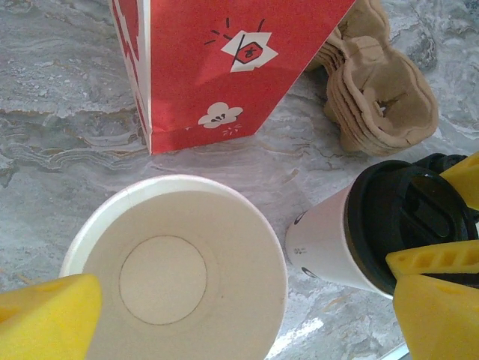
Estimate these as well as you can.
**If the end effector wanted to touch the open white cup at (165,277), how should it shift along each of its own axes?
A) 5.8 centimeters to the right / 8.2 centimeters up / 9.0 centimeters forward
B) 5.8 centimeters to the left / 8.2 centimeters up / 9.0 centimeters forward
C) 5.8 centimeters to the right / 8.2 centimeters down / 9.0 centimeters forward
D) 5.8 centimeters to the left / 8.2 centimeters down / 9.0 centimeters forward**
D) 5.8 centimeters to the left / 8.2 centimeters down / 9.0 centimeters forward

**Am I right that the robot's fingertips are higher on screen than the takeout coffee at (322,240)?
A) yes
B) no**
B) no

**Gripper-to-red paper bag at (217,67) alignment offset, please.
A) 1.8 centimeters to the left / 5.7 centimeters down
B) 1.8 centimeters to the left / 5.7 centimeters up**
B) 1.8 centimeters to the left / 5.7 centimeters up

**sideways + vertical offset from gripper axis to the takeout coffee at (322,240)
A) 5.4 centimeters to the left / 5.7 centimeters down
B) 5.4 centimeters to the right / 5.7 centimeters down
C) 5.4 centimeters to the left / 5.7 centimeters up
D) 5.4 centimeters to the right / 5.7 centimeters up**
B) 5.4 centimeters to the right / 5.7 centimeters down

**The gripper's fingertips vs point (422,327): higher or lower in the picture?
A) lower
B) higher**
B) higher

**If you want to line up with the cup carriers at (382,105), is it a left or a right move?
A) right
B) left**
A) right

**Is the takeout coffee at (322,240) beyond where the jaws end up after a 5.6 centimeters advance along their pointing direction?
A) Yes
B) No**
A) Yes

